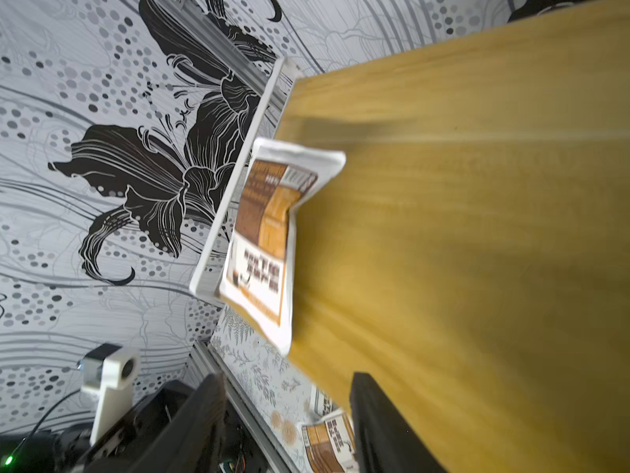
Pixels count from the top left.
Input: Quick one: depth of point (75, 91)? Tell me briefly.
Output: The camera is 46.9cm from point (75, 91).
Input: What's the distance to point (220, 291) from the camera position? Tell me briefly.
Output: The depth is 22.4cm.
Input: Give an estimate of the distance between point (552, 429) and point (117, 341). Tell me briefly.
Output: The distance is about 83.7cm.
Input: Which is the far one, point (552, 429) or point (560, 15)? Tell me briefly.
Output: Point (560, 15) lies farther out.
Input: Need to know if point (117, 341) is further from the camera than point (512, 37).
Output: Yes
